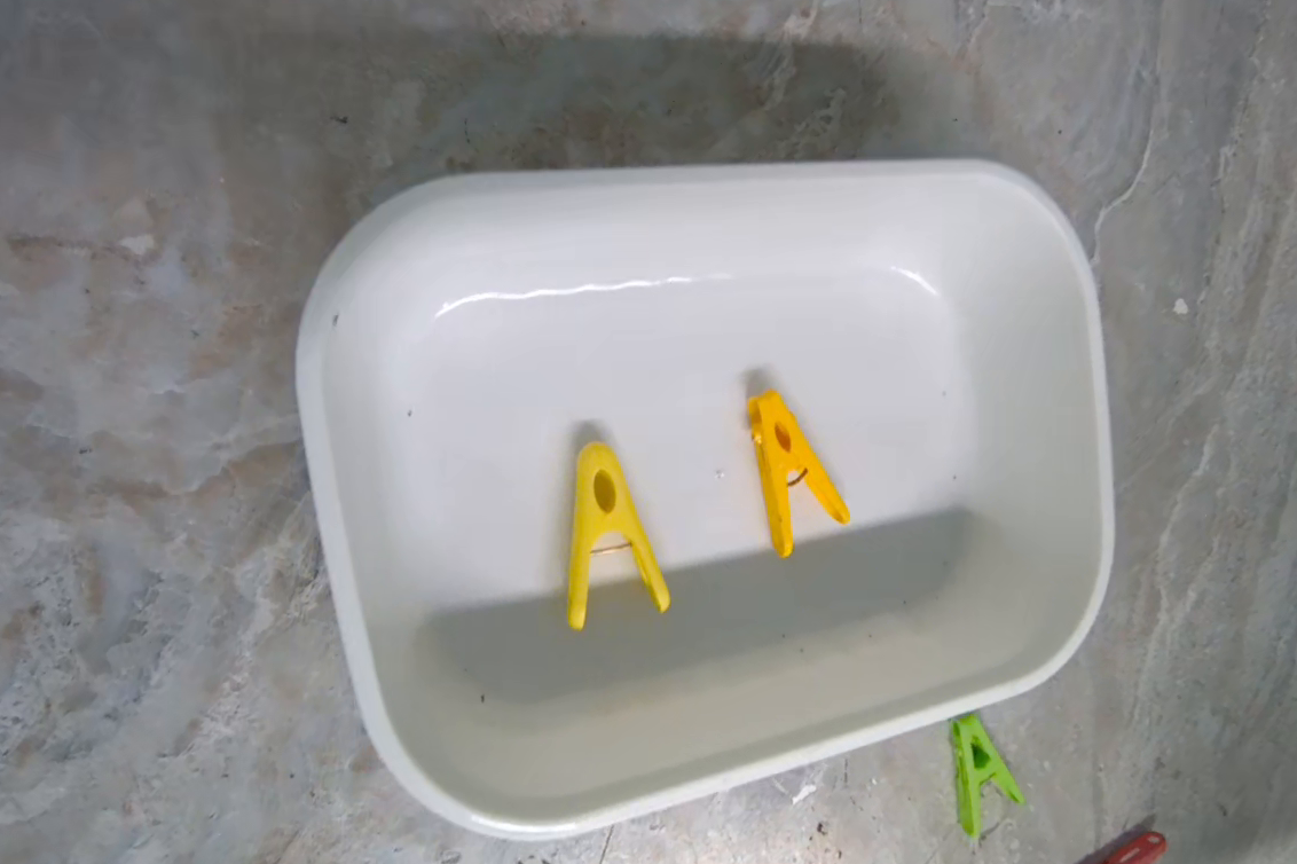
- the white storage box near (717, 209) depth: 23.2 centimeters
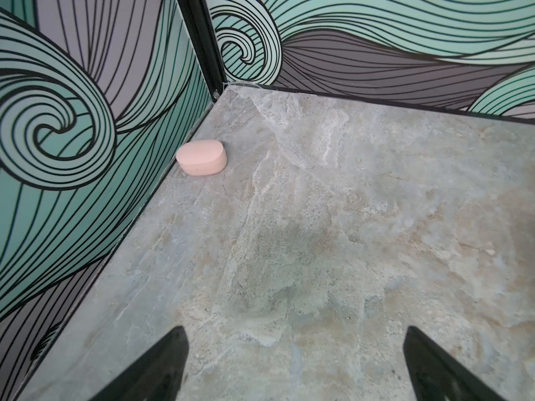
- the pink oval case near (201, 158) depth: 27.9 centimeters
